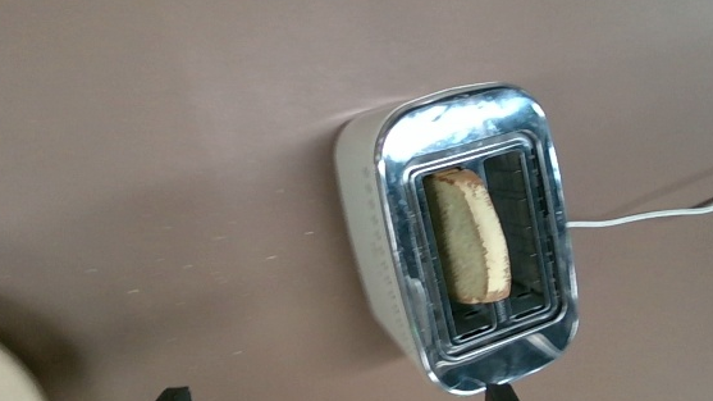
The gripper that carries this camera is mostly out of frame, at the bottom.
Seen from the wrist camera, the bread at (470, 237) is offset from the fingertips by 0.09 m to the right.
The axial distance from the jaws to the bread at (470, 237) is 0.21 m.
